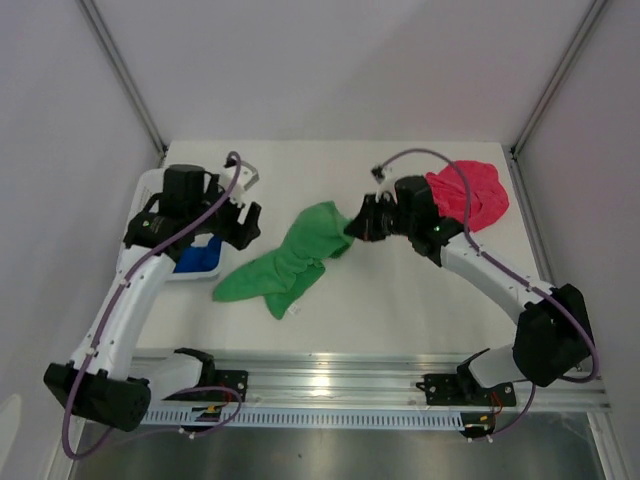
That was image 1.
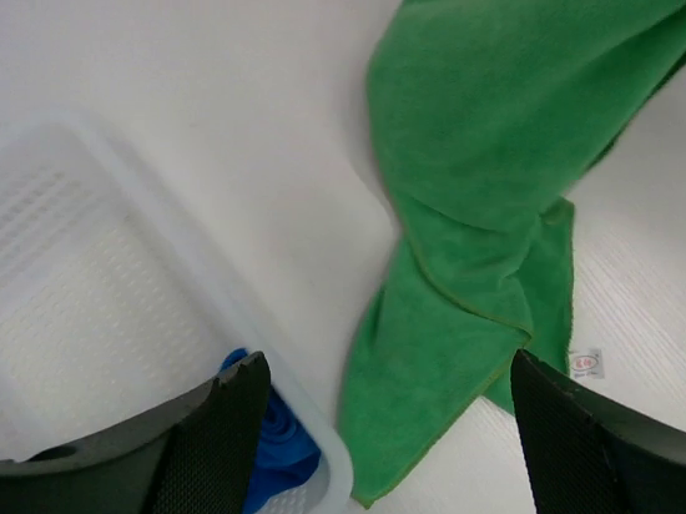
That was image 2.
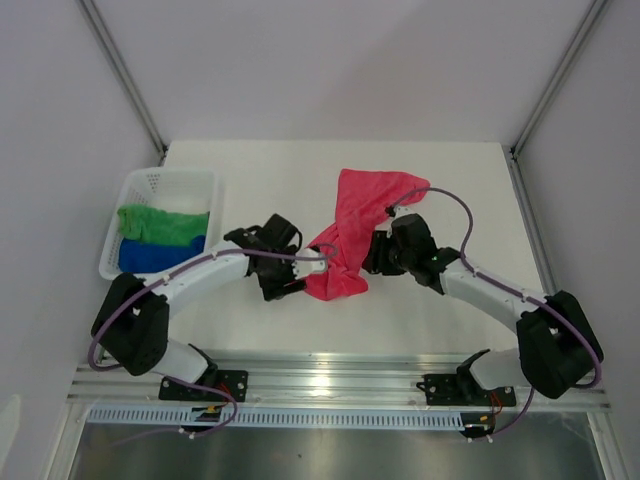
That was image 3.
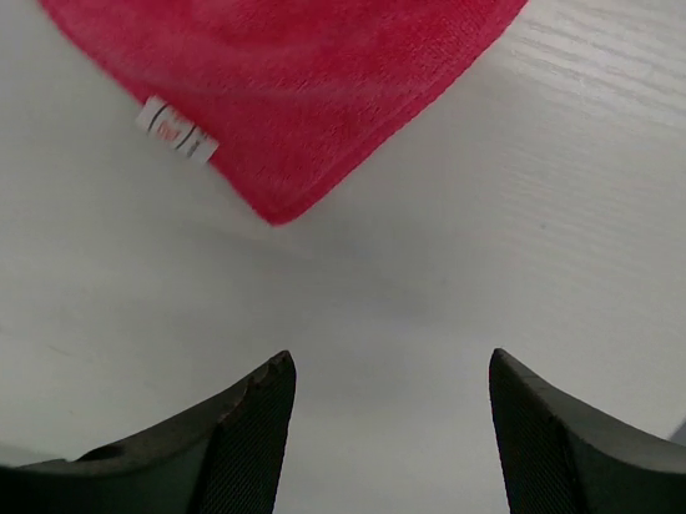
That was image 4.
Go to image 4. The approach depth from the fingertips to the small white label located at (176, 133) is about 0.07 m.
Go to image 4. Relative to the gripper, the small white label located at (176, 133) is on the left.
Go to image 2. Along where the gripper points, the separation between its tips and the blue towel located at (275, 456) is 0.05 m.
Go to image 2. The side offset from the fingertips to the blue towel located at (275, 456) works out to 0.08 m to the left.
